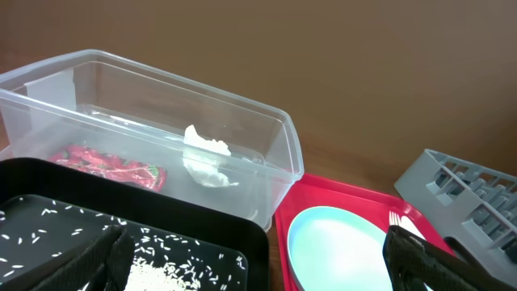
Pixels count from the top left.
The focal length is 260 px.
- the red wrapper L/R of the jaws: Left
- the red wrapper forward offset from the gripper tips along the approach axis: 0.20 m
